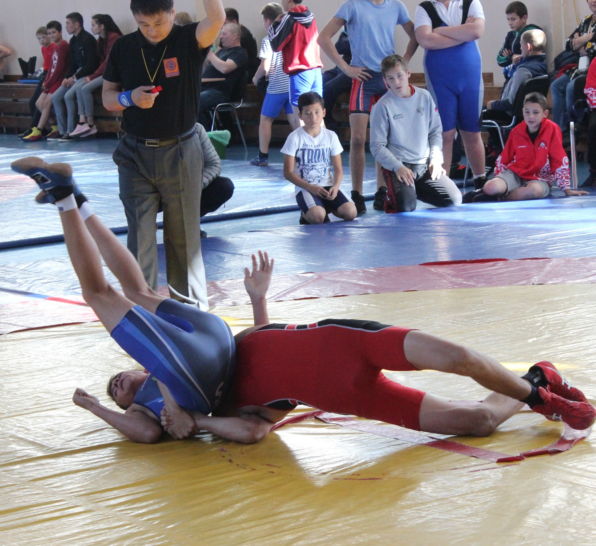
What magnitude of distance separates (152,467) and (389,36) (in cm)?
783

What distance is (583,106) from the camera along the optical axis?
1222cm

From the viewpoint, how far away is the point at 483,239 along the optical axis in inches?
332

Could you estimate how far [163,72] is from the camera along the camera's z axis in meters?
6.36

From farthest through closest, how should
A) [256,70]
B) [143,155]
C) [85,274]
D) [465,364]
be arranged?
[256,70]
[143,155]
[85,274]
[465,364]

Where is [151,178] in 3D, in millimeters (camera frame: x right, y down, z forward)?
(-623, -399, 6582)

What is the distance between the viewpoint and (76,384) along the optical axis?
17.0 ft

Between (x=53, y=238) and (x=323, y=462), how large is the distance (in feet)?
20.0

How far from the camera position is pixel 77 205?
180 inches

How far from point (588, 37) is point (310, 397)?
373 inches

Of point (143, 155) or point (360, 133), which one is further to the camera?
point (360, 133)

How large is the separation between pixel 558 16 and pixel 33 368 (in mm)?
10383

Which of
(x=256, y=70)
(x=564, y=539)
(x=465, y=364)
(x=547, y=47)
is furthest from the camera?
(x=256, y=70)

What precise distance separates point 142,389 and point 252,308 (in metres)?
0.85

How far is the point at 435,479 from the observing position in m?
3.57

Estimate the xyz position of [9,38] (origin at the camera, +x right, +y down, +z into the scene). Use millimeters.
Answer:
(-5306, -4304, 28547)

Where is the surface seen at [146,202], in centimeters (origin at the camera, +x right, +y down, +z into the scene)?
(-65, -30, 666)

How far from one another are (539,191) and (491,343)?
18.9ft

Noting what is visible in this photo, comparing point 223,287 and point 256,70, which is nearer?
point 223,287

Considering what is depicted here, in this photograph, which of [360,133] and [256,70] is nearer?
[360,133]

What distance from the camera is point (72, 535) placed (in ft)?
10.8

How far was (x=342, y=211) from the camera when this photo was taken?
1016 centimetres

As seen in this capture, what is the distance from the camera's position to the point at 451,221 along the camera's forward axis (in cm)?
948
